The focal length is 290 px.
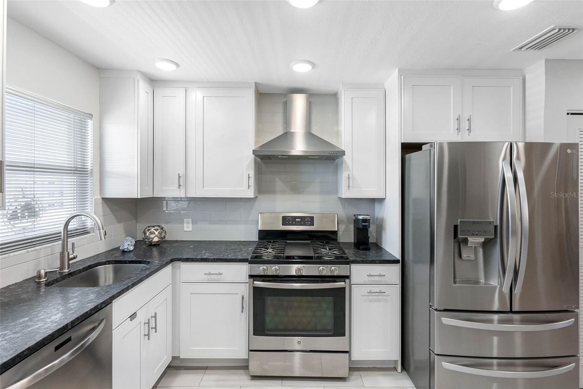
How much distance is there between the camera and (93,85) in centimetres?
231

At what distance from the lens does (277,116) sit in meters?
2.95

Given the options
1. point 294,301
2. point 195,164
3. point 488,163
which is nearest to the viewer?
point 488,163

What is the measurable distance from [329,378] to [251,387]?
0.61m

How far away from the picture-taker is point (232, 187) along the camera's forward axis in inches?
104

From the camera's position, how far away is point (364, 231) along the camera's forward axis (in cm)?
258

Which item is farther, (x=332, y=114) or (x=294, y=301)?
(x=332, y=114)

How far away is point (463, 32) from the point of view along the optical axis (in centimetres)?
179

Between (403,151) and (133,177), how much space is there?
2.39 metres

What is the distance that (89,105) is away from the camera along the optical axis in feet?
7.43

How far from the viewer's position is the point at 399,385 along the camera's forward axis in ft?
7.19

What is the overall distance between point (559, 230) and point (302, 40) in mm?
2016

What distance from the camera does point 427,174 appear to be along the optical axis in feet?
6.38

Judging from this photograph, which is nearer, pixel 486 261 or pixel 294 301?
pixel 486 261

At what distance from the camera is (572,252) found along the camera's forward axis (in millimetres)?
1822

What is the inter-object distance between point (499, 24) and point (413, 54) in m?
0.51

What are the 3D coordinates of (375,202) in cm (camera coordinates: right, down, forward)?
(85, 8, 292)

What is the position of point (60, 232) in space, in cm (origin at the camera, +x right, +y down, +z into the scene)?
(-162, 27, 203)

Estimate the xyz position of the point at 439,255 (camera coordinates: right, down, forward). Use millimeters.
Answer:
(954, 393, 1866)

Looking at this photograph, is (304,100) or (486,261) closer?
(486,261)

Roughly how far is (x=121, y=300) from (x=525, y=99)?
3.23 m

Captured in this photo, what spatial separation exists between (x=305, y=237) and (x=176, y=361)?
1.52 meters

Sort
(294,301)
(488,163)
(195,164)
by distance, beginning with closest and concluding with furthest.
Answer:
(488,163), (294,301), (195,164)
